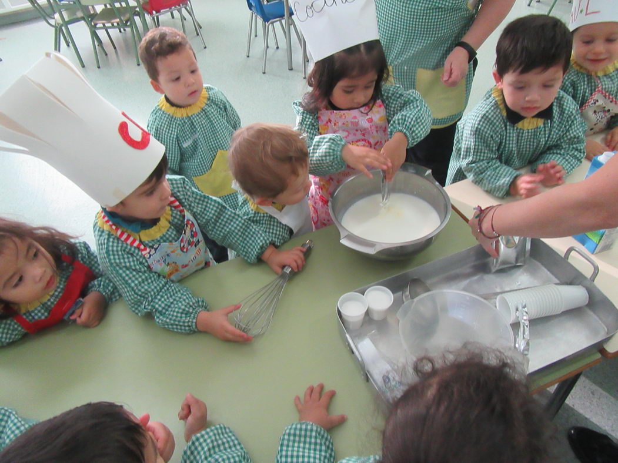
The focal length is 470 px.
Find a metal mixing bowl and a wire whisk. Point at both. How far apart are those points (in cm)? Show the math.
Metal mixing bowl: pixel (402, 185), depth ≈ 117.7 cm
Wire whisk: pixel (263, 302), depth ≈ 105.8 cm
Gap in the image plane ≈ 43.2 cm
Depth gap = 117.7 - 105.8 = 11.9 cm
Distance = √(gap in the image plane² + depth gap²) = √(43.2² + 11.9²) = 44.8 cm
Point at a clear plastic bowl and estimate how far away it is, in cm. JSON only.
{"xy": [450, 323], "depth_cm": 94.3}
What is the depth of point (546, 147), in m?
1.303
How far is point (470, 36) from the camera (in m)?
1.358
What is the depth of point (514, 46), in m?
1.164
